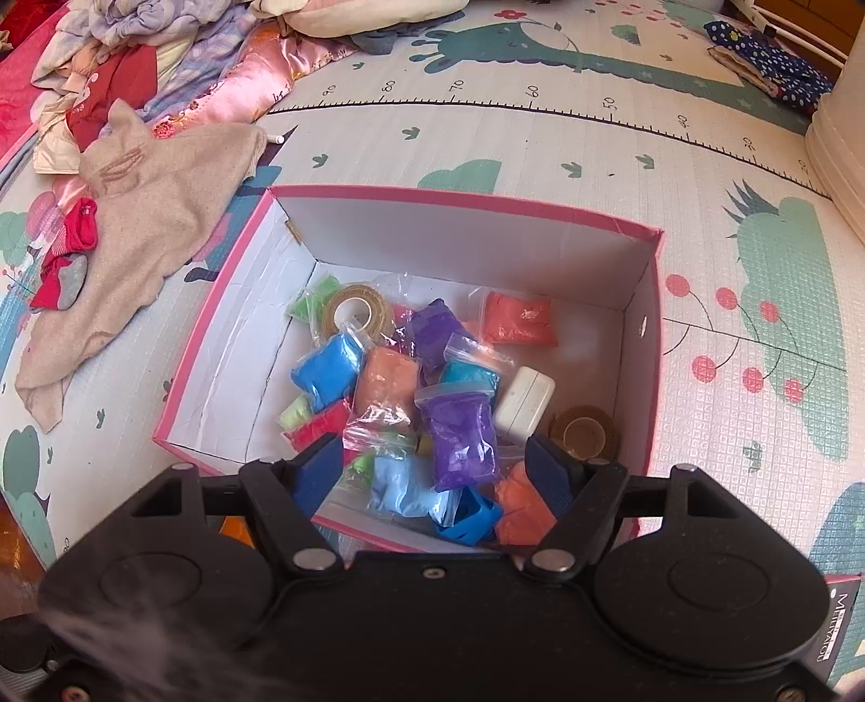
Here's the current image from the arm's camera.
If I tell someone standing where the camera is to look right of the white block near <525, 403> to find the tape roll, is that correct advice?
no
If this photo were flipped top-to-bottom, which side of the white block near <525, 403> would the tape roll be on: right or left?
left
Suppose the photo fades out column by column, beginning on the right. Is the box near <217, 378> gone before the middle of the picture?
no
